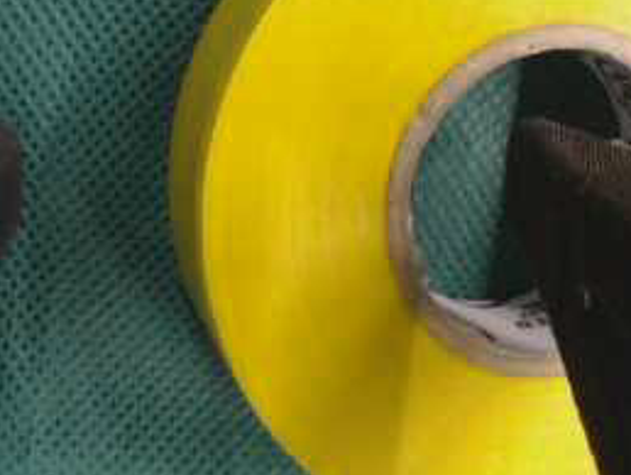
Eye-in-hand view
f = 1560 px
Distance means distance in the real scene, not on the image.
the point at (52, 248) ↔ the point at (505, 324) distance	5.0cm
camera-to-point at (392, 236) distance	15.6cm
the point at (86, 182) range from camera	16.6cm
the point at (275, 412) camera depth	15.7cm
